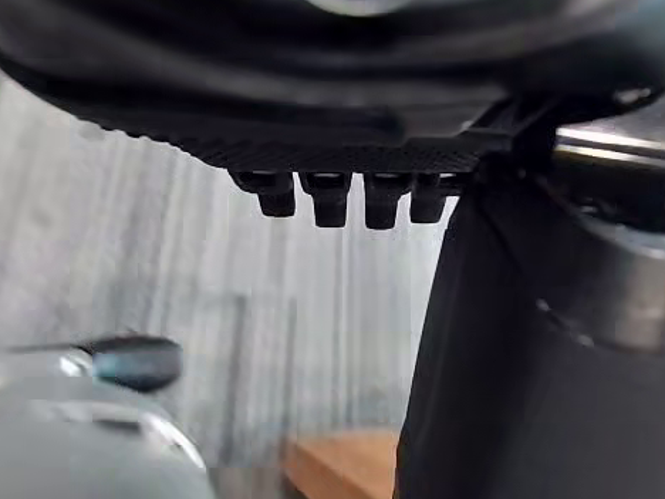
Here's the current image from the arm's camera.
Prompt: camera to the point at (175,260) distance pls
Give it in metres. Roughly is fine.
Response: Around 0.61 metres

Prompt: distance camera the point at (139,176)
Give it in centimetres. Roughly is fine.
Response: Around 62 centimetres

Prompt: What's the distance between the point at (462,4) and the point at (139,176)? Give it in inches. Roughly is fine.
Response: Around 25 inches

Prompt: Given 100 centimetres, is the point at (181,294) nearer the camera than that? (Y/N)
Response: Y

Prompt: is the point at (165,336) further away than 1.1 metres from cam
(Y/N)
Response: N

